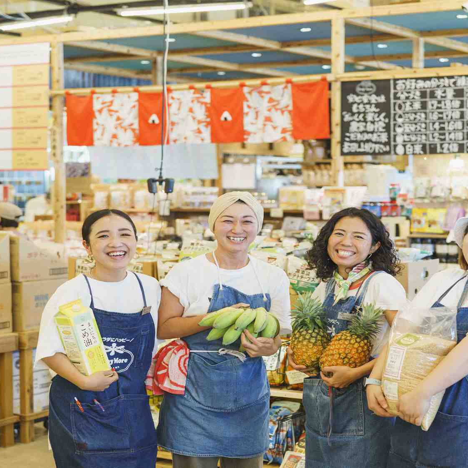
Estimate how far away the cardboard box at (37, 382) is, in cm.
586.3
